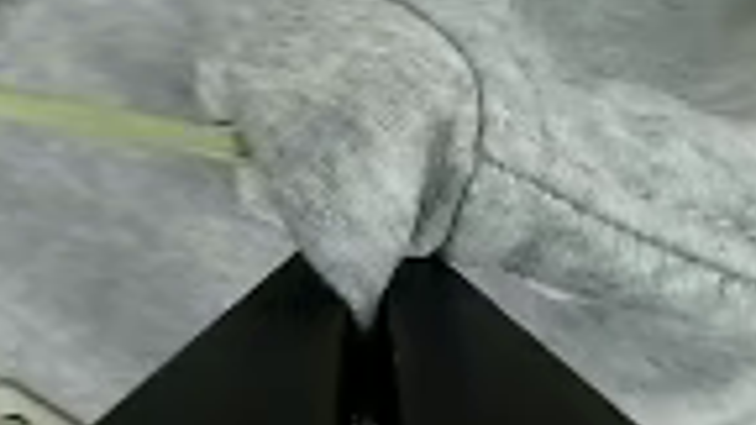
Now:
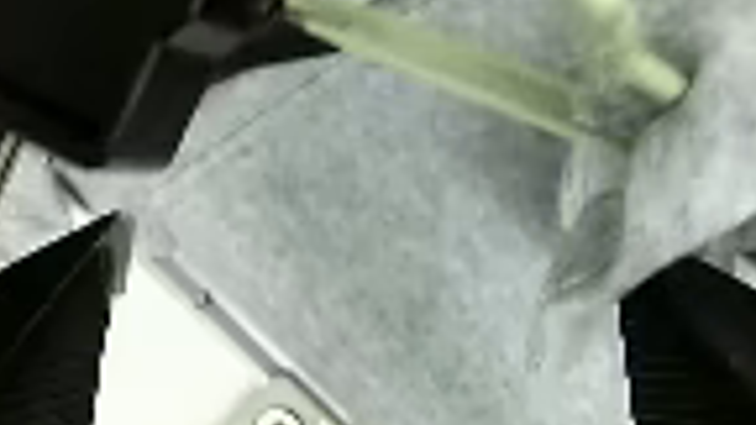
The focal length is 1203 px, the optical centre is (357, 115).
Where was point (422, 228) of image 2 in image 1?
[85, 211]
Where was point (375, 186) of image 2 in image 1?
[29, 182]
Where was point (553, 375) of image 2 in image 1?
hidden
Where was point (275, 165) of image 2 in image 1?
out of view
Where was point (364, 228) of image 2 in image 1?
[28, 224]
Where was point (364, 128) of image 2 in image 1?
[4, 129]
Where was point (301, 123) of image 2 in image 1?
out of view
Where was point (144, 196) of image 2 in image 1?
out of view
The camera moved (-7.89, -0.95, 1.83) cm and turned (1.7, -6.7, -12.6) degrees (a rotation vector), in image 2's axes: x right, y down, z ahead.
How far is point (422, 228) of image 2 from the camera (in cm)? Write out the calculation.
Same point in image 1: (85, 211)
Lens distortion: small
Corrected for the turn = (85, 211) rotated by (-1.7, 6.7, 12.6) degrees = (210, 199)
Shift in x = 210 - 422 = -212 px
Pixels from centre = 210 - 357 = -147 px
Depth = (focal length × move right - pixels from centre × move ahead) / shift = (1203 × (-7.89) - (-147) × 1.83) / (-212) = (-9491.67 - (-269.01)) / (-212) = -9222.66 / (-212) = 43.5 cm
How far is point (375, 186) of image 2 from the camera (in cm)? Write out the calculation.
Same point in image 1: (29, 182)
Lens distortion: small
Corrected for the turn = (29, 182) rotated by (-1.7, 6.7, 12.6) degrees = (164, 159)
Shift in x = 164 - 375 = -211 px
Pixels from centre = 164 - 357 = -193 px
Depth = (focal length × move right - pixels from centre × move ahead) / shift = (1203 × (-7.89) - (-193) × 1.83) / (-211) = (-9491.67 - (-353.19)) / (-211) = -9138.48 / (-211) = 43.3 cm
